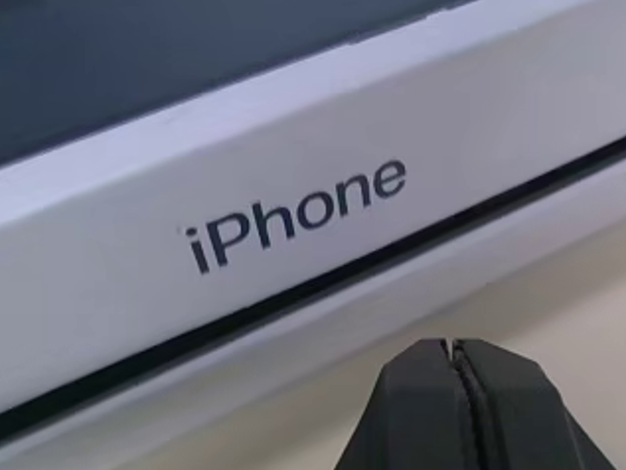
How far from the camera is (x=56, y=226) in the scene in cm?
8.9

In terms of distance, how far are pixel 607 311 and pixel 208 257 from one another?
67mm

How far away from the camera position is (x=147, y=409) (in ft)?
0.36

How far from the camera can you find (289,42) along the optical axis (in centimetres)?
10.3

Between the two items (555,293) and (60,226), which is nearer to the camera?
(60,226)

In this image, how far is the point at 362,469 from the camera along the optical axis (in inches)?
2.70

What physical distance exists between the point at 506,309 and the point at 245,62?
58 mm

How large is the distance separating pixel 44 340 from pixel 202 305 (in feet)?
0.07

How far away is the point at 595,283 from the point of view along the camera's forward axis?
0.13 meters

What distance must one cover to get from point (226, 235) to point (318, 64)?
0.02m

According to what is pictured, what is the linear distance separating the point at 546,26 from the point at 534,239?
41 mm

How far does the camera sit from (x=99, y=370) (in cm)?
10.8

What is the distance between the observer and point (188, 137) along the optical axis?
92 millimetres

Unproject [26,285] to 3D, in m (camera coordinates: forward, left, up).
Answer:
(0.092, 0.033, -0.006)

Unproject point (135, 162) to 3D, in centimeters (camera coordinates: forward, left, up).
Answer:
(8.9, 2.0, 0.8)

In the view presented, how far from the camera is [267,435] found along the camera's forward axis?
116mm

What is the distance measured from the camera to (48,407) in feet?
0.35

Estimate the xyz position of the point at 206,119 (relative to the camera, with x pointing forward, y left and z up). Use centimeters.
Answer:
(9.3, 1.2, 1.3)
